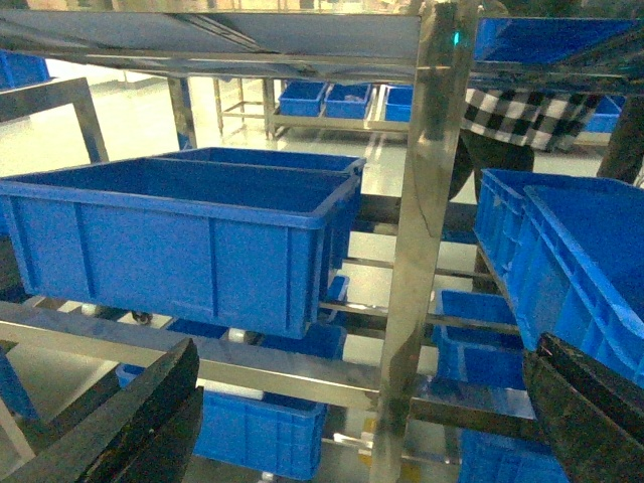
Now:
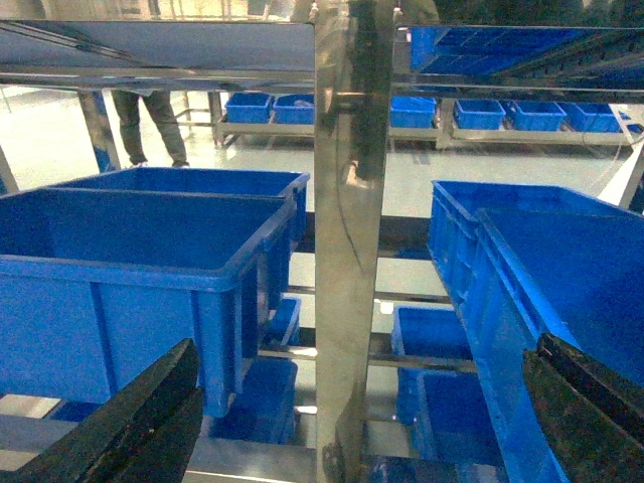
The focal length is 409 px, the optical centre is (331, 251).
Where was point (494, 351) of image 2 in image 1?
[534, 305]
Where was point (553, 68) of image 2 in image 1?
[604, 57]
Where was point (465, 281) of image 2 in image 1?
[509, 254]
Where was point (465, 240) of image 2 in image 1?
[511, 217]
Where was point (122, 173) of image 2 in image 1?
[199, 151]
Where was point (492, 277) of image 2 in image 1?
[536, 242]
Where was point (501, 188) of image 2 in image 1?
[549, 178]
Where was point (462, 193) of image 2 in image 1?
[510, 182]
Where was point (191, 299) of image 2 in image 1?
[287, 235]
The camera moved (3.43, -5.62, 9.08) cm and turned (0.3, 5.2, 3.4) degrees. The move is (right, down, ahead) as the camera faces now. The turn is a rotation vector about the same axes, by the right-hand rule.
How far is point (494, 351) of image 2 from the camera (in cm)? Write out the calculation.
Same point in image 1: (534, 305)
Lens distortion: small
Without the rotation = (534, 305) rotated by (-0.3, -5.2, -3.4) degrees = (492, 294)
Parallax in y = 294 - 351 = -57 px
Pixels from centre = 294 - 251 = 43 px
Depth = (focal length × move down - pixels from centre × move ahead) / parallax = (409 × (-5.62) - 43 × 9.08) / (-57) = (-2298.58 - 390.44) / (-57) = -2689.02 / (-57) = 47.2 cm
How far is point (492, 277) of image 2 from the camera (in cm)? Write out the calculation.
Same point in image 1: (536, 242)
Lens distortion: small
Without the rotation = (536, 242) rotated by (-0.3, -5.2, -3.4) degrees = (491, 234)
Parallax in y = 234 - 277 = -43 px
Pixels from centre = 234 - 251 = -17 px
Depth = (focal length × move down - pixels from centre × move ahead) / parallax = (409 × (-5.62) - (-17) × 9.08) / (-43) = (-2298.58 - (-154.36)) / (-43) = -2144.22 / (-43) = 49.9 cm
